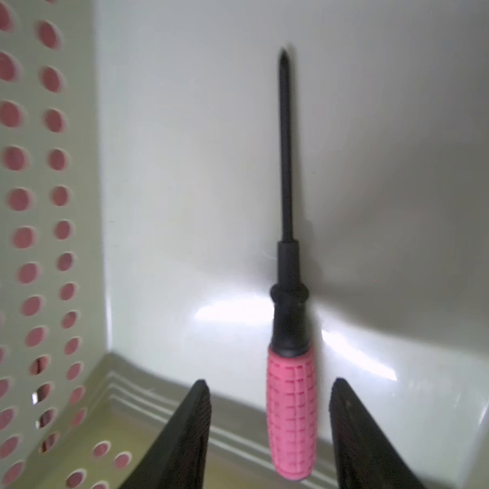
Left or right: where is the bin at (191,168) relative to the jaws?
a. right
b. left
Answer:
b
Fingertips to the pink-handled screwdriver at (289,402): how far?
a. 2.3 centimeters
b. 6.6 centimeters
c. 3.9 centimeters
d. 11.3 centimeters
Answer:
a
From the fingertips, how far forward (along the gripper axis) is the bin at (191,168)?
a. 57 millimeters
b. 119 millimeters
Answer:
a
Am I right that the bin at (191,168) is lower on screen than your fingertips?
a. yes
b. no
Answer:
b
